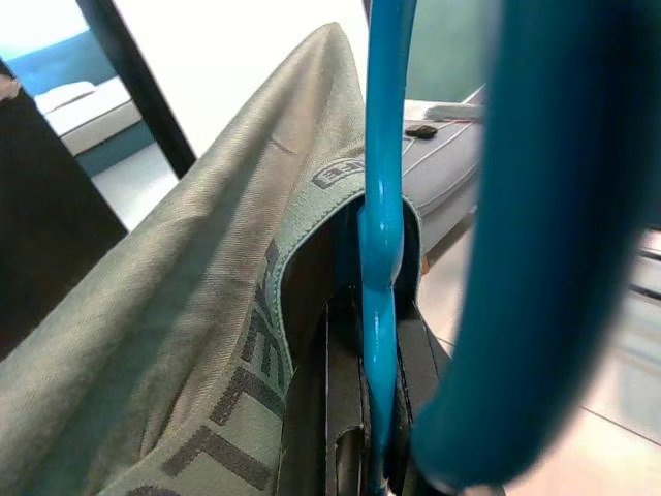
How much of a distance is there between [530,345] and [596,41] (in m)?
0.064

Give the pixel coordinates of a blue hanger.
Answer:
(379, 207)

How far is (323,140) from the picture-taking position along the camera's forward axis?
128 mm

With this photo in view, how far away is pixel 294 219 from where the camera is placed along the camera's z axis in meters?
0.097

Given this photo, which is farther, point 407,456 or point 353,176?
point 353,176

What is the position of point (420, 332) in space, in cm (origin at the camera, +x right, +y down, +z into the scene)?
(1.8, 1.7, 8.0)

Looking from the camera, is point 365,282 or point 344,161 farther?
point 344,161

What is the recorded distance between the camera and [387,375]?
7.0 cm

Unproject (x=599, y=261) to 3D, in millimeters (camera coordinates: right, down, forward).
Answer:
(49, 4, 75)

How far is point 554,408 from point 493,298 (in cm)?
2.2

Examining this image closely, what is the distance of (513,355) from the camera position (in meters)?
0.070

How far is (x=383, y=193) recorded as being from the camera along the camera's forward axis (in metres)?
0.072

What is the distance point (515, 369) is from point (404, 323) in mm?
21

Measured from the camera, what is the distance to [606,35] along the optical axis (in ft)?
0.278

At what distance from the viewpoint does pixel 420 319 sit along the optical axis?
84 millimetres

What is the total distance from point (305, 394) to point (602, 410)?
0.961 metres

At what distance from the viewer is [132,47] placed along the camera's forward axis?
0.953 m

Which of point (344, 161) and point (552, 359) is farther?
point (344, 161)
